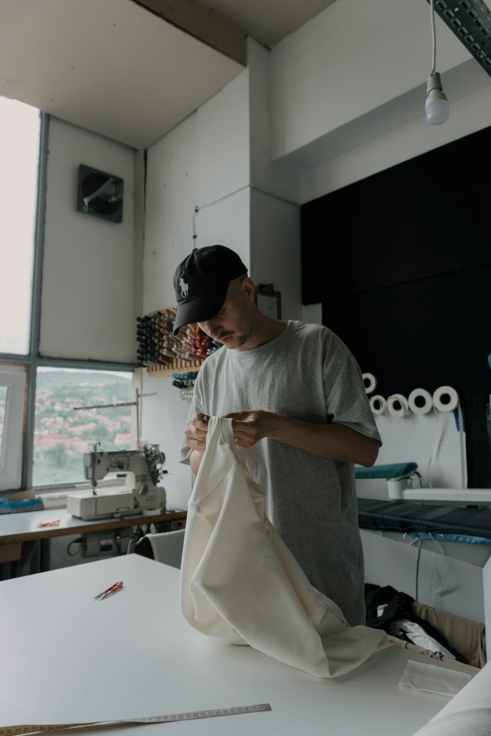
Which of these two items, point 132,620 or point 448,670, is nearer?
point 448,670

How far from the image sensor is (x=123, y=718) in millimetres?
791

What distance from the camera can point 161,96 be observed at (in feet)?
12.2

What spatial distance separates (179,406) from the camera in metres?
3.83

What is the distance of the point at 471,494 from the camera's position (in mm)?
2277

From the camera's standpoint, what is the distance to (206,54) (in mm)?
3246

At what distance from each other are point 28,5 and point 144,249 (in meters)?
1.86

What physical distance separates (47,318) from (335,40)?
8.88ft

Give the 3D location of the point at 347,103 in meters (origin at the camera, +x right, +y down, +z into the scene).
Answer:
(0.59, -1.53, 2.94)

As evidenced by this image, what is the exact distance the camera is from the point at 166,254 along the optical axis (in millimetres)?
4098

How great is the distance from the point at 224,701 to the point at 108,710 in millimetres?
187

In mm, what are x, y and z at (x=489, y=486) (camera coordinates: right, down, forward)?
(1192, 582, 2480)

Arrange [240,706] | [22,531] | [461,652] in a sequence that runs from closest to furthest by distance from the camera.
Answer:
[240,706] → [461,652] → [22,531]

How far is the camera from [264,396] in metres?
1.41

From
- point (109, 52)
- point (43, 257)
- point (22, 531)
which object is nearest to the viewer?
point (22, 531)

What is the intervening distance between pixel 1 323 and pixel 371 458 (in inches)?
125

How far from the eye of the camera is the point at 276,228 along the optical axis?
338 centimetres

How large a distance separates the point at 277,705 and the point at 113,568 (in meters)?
0.87

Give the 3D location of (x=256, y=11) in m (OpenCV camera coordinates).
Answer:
(0.07, -2.25, 3.20)

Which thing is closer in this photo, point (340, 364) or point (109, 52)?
point (340, 364)

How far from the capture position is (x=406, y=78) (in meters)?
2.65

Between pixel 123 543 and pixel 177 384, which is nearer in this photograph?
pixel 123 543

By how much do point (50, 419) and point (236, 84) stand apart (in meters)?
2.76
